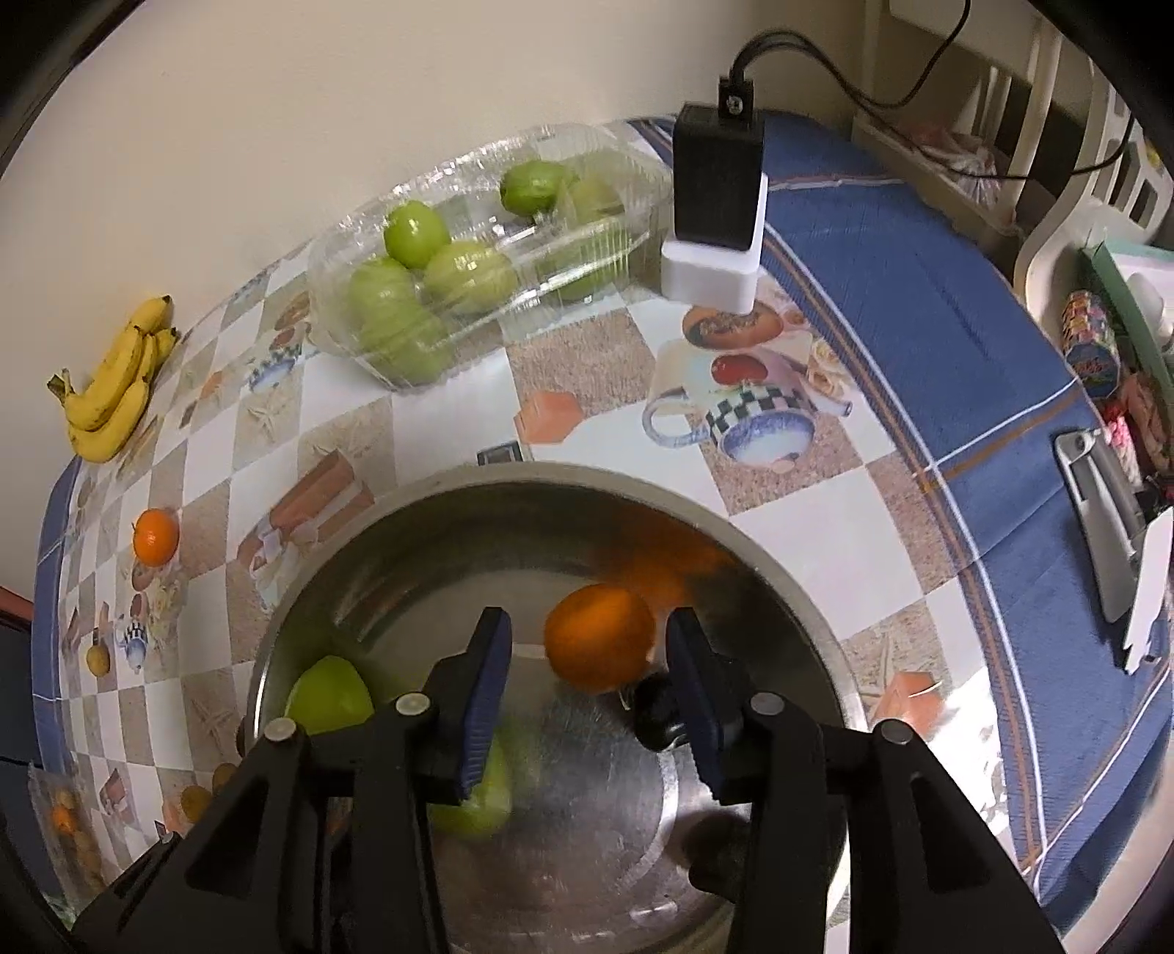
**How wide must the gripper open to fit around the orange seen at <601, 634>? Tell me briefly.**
Around 34 mm across.

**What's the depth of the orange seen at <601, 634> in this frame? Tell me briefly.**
Somewhere near 126 mm.

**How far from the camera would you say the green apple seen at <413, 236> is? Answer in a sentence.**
I'd say 218 mm.

